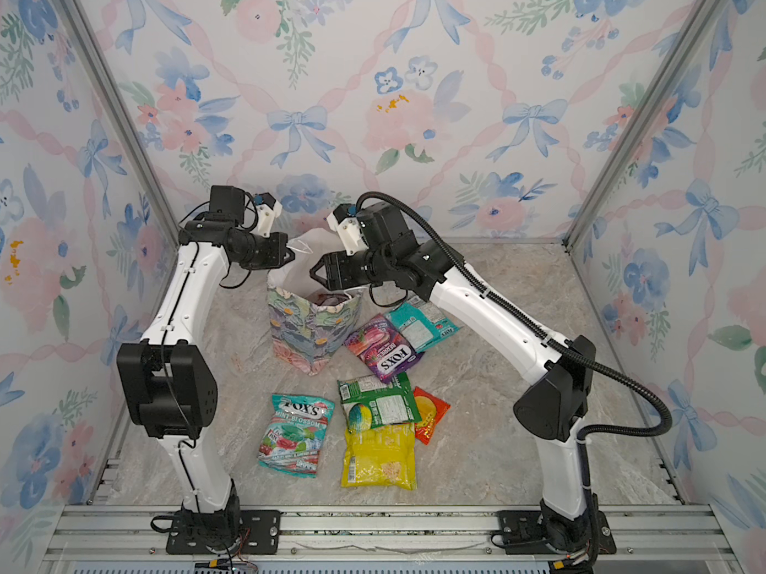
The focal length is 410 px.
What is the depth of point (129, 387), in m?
0.492
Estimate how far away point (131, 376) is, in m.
0.486
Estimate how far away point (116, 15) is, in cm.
80.3
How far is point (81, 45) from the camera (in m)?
0.811
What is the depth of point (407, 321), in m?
1.023
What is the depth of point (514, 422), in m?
0.888
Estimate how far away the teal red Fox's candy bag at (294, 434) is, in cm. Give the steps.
Endpoints: (266, 427), (322, 440)
Real size ≈ 11.6 cm
Size in pixels = √((322 - 266)² + (440 - 427)²) = 57 px
Distance from the camera = focal length × real size / size in pixels = 410 × 11.6 / 57 = 83.4 cm
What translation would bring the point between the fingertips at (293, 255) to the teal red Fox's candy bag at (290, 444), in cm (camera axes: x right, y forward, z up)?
0.2, -5.2, -38.6
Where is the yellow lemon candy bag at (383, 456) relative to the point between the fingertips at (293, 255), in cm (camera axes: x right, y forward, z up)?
18.9, -5.7, -40.7
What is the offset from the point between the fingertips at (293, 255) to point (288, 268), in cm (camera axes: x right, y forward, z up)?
-0.8, -1.4, -3.0
